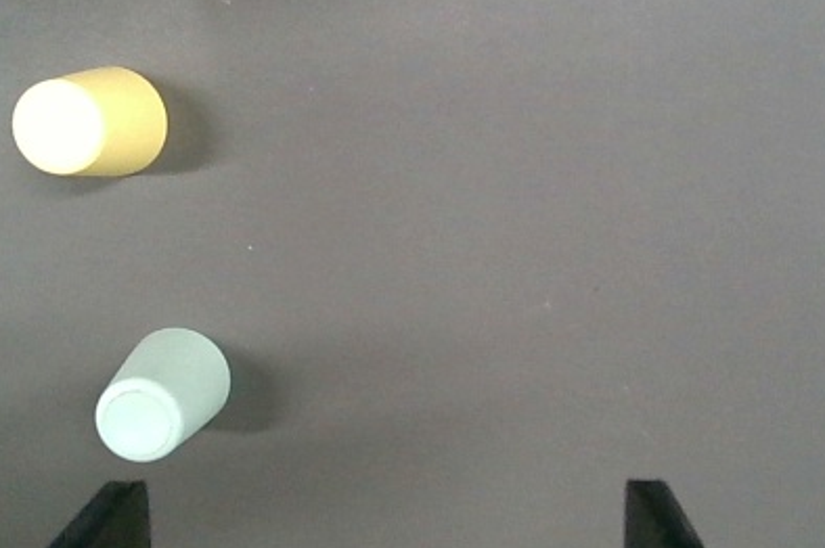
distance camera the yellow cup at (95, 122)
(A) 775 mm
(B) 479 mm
(B)

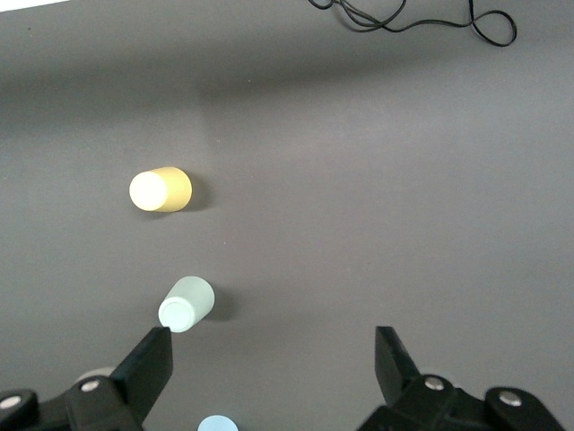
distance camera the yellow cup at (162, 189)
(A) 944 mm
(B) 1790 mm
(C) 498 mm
(C)

